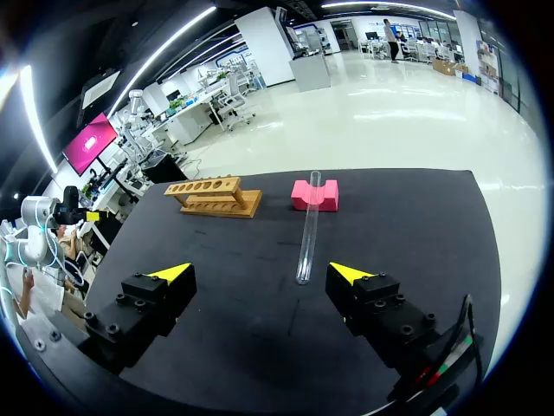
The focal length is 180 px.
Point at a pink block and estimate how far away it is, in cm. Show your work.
Pixel: (327, 194)
Opposite edges: (291, 195), (338, 195)
Span in pixels = 338 - 291 = 47 px
True span ≈ 8.1 cm
Distance = focal length · true span / span in pixels = 180 · 8.1 / 47 = 31.0 cm
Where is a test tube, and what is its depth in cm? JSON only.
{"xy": [312, 211], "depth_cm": 30.8}
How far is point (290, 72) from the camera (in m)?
3.865
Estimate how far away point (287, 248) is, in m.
0.296
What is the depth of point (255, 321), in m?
0.228
